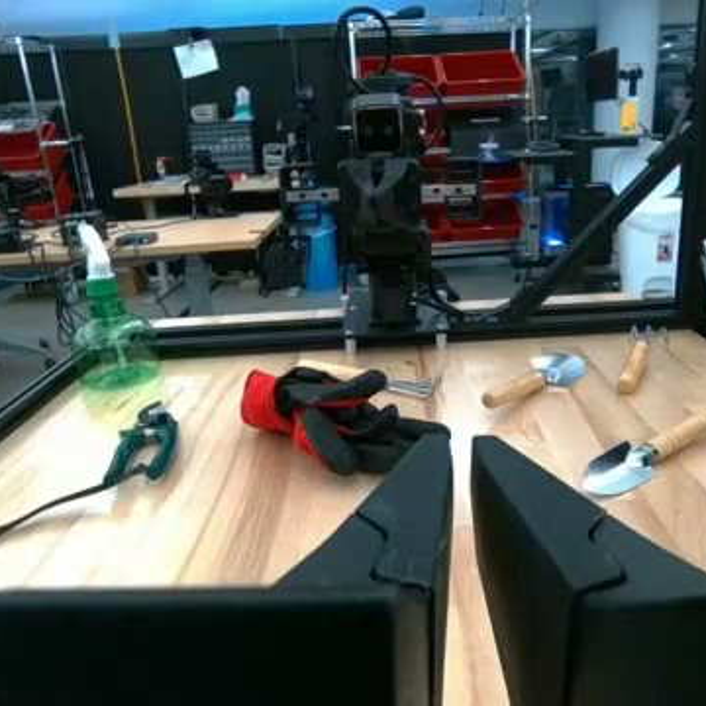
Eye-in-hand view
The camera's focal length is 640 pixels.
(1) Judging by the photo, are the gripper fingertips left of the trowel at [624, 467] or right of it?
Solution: left
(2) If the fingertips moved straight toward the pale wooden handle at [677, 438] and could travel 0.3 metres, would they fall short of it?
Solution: yes
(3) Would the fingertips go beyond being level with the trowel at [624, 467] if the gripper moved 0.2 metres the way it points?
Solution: no
